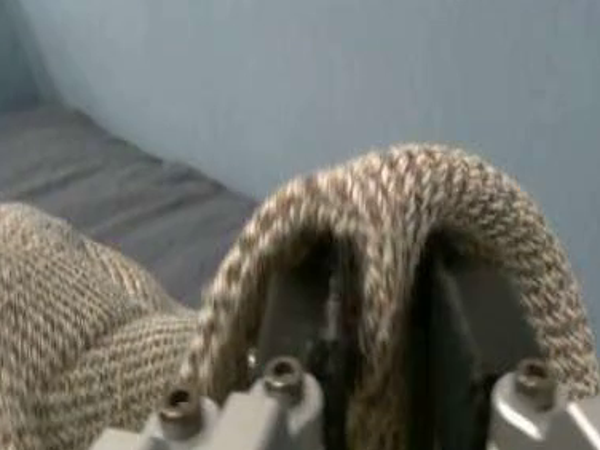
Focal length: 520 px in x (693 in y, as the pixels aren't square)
- In terms of distance to the camera, which is greater: point (x=461, y=232) or point (x=584, y=270)?
- point (x=584, y=270)
- Range to point (x=318, y=224)? A rough figure will do. Write numbers in words.
- one hundred seventeen millimetres
- How far is point (x=313, y=235) from me, looking through this camera? A rough figure will do. Write numbers in words.
- one hundred nineteen millimetres
- I want to know how far point (x=58, y=61) is from point (x=318, y=224). A rough figure will do. Write numbers in words.
- one thousand thirty millimetres
- Straight-line distance, point (x=109, y=34) to point (x=313, y=235)? A rough figure will do. Write numbers in words.
- eight hundred twenty-two millimetres
